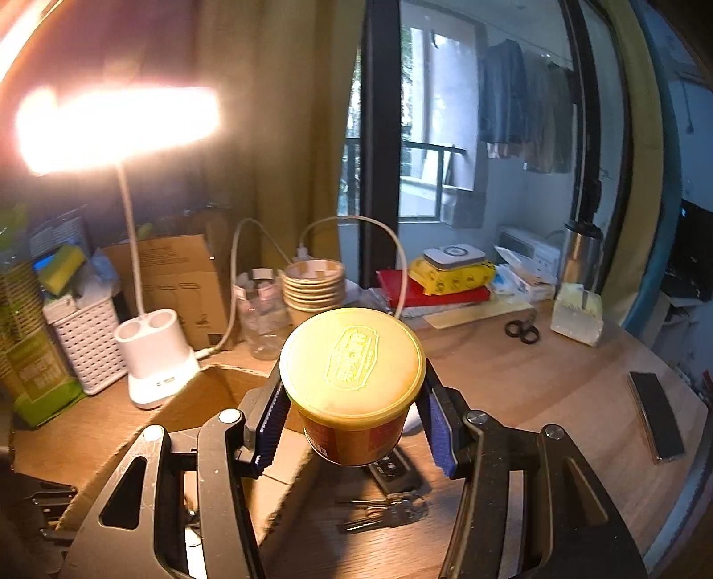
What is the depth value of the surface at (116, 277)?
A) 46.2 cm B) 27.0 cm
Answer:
B
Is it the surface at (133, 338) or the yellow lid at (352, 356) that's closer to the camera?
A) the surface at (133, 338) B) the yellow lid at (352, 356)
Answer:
B
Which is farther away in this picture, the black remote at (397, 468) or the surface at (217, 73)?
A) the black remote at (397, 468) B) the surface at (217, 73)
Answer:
B
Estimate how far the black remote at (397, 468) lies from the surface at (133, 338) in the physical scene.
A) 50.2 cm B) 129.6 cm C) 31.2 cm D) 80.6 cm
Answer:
C
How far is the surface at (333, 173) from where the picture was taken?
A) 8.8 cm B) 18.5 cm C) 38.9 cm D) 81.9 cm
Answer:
C
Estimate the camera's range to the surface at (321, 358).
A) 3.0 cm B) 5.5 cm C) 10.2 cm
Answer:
C
